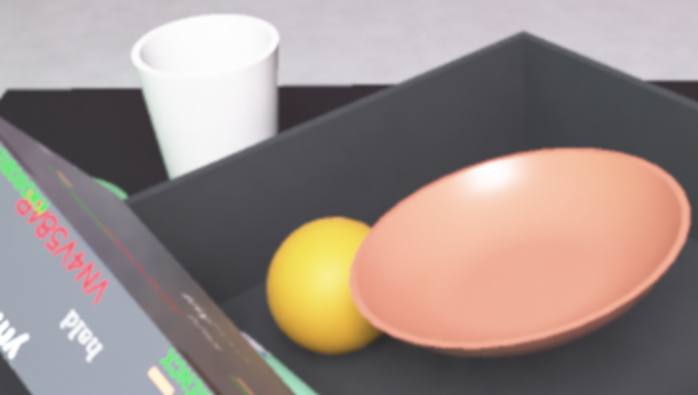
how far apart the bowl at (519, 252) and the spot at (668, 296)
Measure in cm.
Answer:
That's roughly 8.9 cm.
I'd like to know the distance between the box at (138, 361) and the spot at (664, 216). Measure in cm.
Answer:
The distance is about 24.7 cm.
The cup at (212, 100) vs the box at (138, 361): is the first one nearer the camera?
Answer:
No.
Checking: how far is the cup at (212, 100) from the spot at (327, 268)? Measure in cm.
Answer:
~11.9 cm
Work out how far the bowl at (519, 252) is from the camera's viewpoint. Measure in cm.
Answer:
It's 52.5 cm away.
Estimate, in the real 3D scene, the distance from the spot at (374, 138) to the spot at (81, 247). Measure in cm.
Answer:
The distance is about 28.4 cm.
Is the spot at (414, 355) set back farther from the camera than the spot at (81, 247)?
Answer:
Yes.
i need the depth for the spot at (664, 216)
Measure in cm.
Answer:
It's 48.9 cm away.
